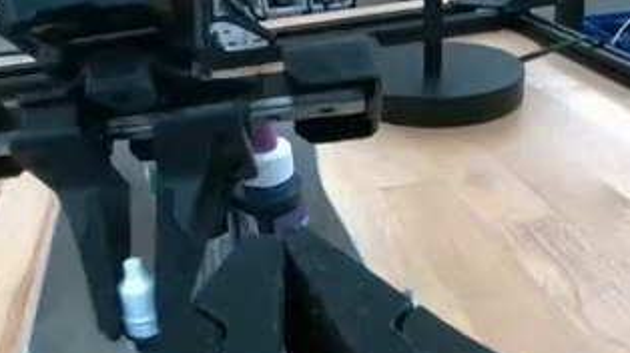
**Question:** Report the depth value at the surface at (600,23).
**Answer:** 298.8 cm

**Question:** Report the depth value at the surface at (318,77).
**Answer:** 22.7 cm

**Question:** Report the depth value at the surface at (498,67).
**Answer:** 59.6 cm

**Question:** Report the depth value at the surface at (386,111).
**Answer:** 56.4 cm

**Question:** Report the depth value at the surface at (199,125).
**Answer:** 22.3 cm

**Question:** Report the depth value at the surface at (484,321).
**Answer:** 34.7 cm

